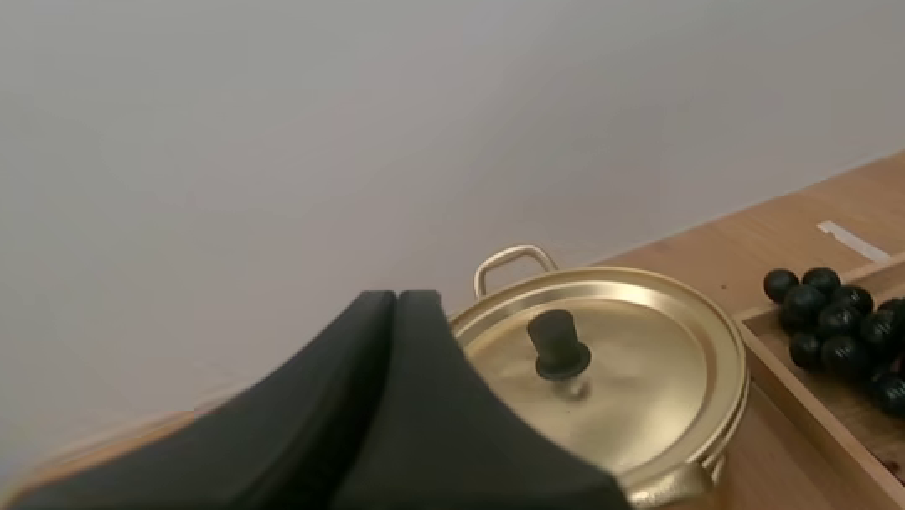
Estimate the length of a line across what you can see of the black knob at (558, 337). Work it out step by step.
Real size ≈ 3.2 cm
Edges: (552, 310), (567, 377)
Size in pixels = √((567 - 552)² + (377 - 310)²) = 69 px
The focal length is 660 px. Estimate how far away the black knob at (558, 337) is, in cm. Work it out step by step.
Distance from the camera = focal length × real size / size in pixels = 660 × 3.2 / 69 = 30.6 cm
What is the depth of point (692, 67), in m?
0.50
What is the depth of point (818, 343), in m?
0.34
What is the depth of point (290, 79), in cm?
45.2
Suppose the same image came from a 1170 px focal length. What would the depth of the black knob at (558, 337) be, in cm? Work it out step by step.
Distance from the camera = focal length × real size / size in pixels = 1170 × 3.2 / 69 = 54.3 cm
